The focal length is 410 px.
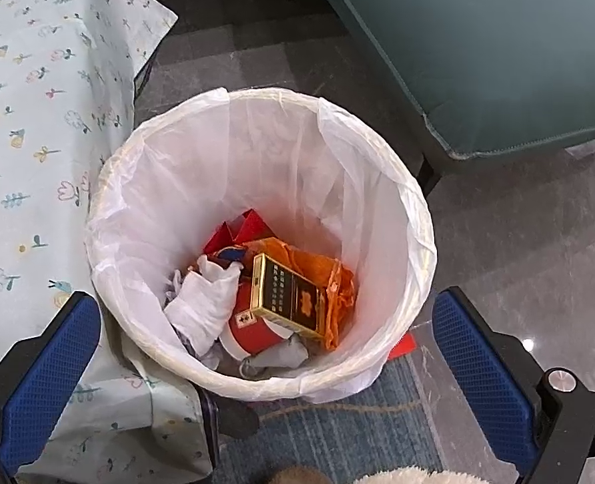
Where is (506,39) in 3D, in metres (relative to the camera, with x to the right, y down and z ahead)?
(0.273, -0.245, 0.431)

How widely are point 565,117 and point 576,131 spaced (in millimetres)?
48

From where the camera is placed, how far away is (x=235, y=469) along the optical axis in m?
0.55

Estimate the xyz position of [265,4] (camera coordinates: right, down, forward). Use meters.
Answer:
(-0.083, -0.658, 1.017)

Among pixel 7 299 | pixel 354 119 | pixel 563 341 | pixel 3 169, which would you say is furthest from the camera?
pixel 563 341

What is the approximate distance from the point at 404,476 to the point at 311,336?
0.23m

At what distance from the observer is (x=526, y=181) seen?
0.82m

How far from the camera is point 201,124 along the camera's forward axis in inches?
13.38

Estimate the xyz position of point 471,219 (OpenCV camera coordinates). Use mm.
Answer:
(344, -35, 769)

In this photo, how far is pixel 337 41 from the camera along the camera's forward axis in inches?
38.05

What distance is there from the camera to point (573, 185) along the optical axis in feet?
2.73

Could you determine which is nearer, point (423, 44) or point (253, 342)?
point (253, 342)

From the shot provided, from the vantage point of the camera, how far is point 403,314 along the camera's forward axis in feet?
0.86

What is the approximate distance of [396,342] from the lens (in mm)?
256

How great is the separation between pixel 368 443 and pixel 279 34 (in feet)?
3.07

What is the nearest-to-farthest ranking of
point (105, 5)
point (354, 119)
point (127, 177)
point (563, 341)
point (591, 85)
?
point (127, 177) → point (354, 119) → point (105, 5) → point (591, 85) → point (563, 341)

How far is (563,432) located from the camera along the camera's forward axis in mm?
60

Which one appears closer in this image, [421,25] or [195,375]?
[195,375]

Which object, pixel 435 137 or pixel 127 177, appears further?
pixel 435 137

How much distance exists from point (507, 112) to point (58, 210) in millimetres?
464

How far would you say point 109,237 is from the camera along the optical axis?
0.864ft

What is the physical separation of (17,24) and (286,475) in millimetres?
654
